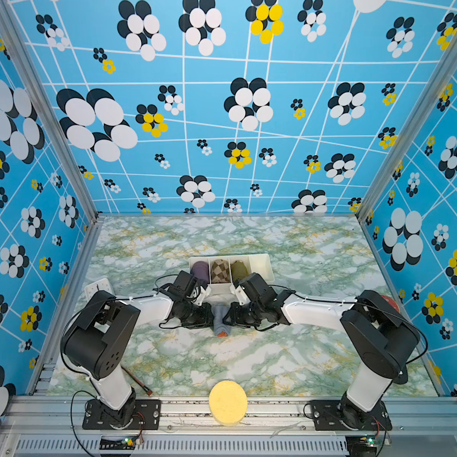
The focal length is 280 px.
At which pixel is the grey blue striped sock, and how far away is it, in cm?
(221, 330), 86.0 cm
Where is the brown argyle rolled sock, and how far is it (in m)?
(220, 268), 0.982 m
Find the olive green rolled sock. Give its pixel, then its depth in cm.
(238, 269), 99.0 cm
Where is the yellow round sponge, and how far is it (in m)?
(228, 400), 0.746 m
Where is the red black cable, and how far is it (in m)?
(149, 392), 0.786 m
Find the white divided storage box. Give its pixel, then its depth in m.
(221, 272), 0.975 m
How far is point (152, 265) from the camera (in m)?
1.064
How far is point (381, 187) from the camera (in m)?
1.110
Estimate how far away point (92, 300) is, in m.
0.514
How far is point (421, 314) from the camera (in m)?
0.920
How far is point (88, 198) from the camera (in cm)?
118.4
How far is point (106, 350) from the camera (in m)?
0.467
